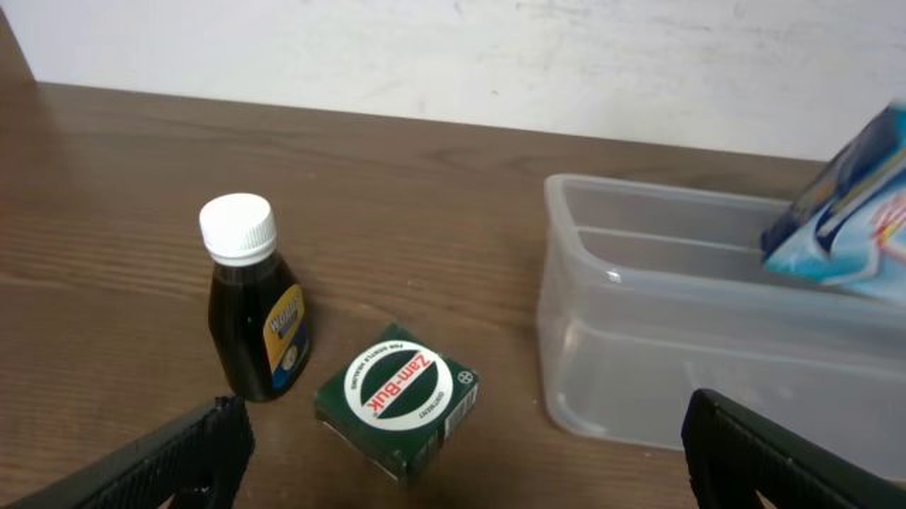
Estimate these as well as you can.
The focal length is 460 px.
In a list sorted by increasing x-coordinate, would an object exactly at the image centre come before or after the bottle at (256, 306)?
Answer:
after
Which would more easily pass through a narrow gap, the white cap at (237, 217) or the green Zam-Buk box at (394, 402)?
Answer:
the white cap
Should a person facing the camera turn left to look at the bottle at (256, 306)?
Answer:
no
